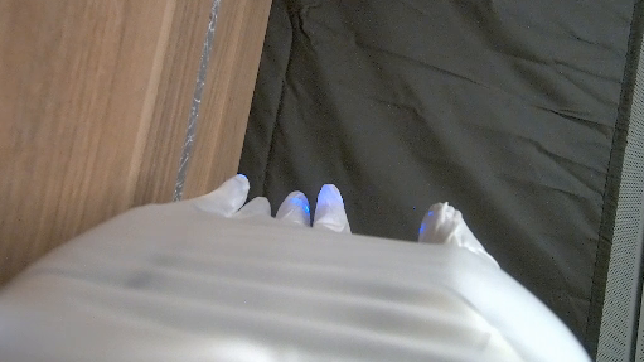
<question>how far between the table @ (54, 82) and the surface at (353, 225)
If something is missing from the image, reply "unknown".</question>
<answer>Somewhere around 479mm.</answer>
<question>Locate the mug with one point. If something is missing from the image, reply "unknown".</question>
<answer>unknown</answer>
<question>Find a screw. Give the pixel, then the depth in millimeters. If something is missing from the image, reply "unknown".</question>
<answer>unknown</answer>
